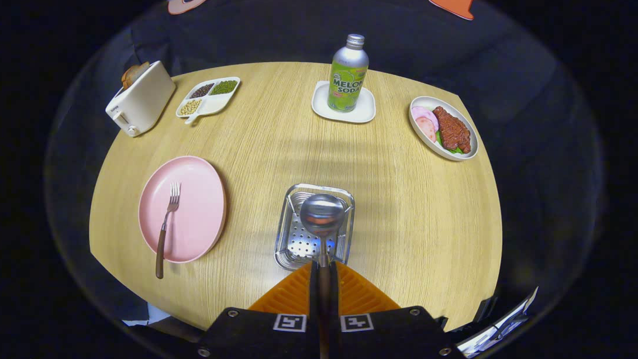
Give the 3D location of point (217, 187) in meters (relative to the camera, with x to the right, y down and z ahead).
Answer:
(-0.170, 0.015, 0.289)

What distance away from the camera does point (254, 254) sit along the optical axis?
264 mm

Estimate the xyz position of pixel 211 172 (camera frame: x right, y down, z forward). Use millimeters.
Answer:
(-183, -16, 290)

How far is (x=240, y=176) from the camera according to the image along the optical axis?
316 millimetres

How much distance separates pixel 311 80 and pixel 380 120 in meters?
0.218

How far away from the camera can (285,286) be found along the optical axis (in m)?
0.100

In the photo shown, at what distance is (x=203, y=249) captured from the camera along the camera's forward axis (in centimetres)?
25.1

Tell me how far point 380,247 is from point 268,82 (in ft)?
1.626

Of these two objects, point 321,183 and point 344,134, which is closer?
point 321,183

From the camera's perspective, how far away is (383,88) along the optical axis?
0.425m

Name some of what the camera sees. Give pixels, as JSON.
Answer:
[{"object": "wire holder", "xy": [291, 244]}]

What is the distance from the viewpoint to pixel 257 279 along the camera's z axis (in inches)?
9.78

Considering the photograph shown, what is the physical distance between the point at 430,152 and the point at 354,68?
24.5cm

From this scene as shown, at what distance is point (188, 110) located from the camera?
0.364 metres

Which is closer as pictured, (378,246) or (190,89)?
(378,246)

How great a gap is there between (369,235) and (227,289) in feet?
0.841

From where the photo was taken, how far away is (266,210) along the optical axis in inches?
11.56

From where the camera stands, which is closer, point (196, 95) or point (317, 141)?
point (317, 141)
